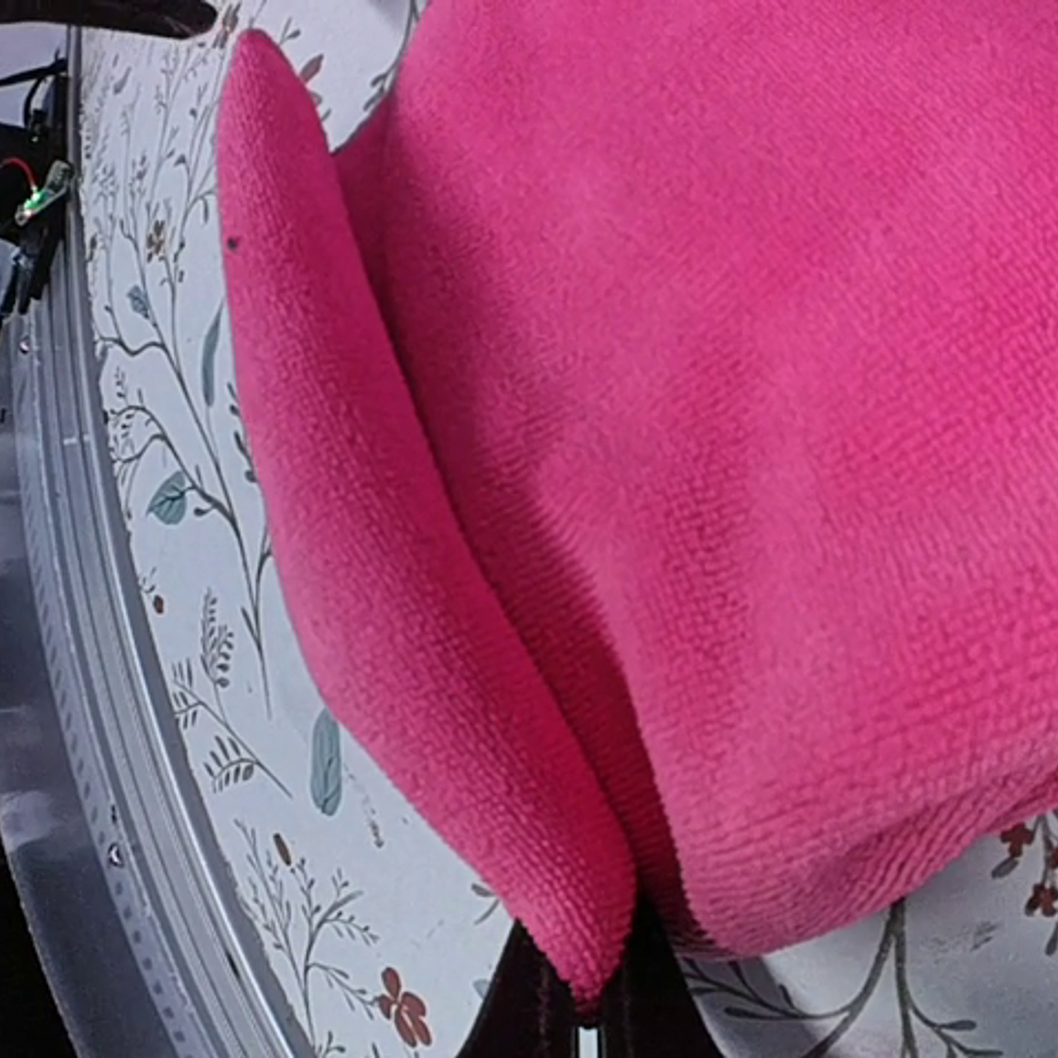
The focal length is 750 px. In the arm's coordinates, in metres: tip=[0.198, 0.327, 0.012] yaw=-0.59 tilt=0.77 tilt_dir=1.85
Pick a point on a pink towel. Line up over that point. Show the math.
Pink towel: at (763, 386)
Spot straight below the gripper: (624, 884)
Gap right in the picture: about 0.029 m
Gap up in the picture: about 0.064 m
Picture right, in the arm's axes = (cos(yaw), sin(yaw)) = (cos(-0.59), sin(-0.59)) = (0.831, -0.556)
Picture up, in the arm's axes = (-sin(yaw), cos(yaw)) = (0.556, 0.831)
Move = gap right * picture right + gap up * picture up = 0.029 * (0.831, -0.556) + 0.064 * (0.556, 0.831) = (0.060, 0.037) m
Target = tip + move = (0.198, 0.327) + (0.060, 0.037) = (0.258, 0.364) m
Length of the move = sqrt(0.060^2 + 0.037^2) = 0.070 m
Lined up before the move (within 0.02 m)? 0.070 >= 0.02, so no
